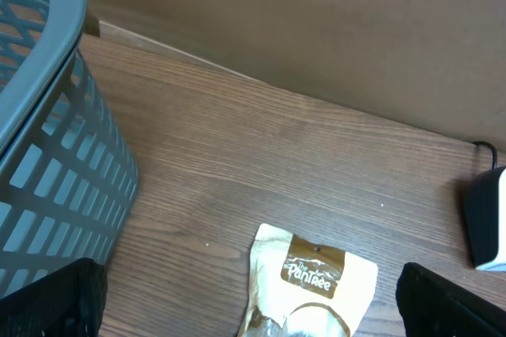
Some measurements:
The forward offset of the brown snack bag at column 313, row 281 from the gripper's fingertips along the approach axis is 7.5 in.
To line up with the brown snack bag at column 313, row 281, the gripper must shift right.
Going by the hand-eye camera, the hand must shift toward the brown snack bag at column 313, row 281 down.
